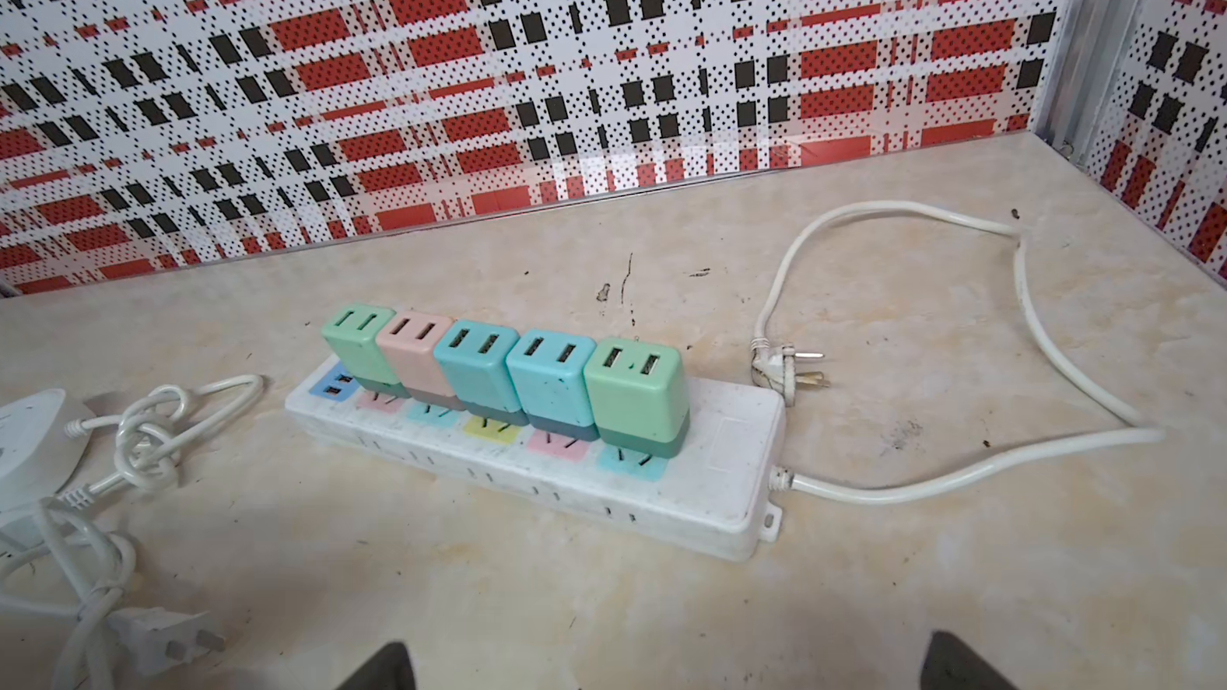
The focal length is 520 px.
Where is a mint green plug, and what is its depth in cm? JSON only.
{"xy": [633, 374], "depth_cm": 22.3}
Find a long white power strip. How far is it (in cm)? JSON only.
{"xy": [695, 500], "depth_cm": 23.0}
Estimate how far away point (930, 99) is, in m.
0.503
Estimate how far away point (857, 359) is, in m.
0.315
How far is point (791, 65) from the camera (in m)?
0.498
